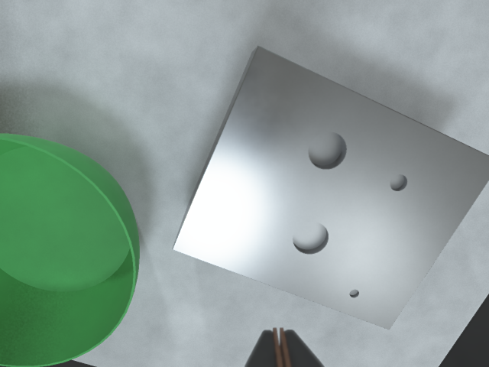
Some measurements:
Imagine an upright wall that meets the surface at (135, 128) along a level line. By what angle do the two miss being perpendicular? about 0°
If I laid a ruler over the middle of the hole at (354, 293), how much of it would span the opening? about 0.7 centimetres
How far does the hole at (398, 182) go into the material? about 0.5 centimetres
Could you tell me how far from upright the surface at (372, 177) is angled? about 90°
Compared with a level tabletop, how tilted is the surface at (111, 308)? about 75°
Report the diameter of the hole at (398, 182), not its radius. about 1.1 centimetres
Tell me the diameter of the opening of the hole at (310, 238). about 2.5 centimetres
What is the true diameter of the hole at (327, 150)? about 2.4 centimetres
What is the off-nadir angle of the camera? about 18°
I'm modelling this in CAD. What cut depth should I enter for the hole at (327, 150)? about 1.0 centimetres
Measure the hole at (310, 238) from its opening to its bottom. about 0.7 centimetres
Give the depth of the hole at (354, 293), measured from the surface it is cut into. about 0.3 centimetres
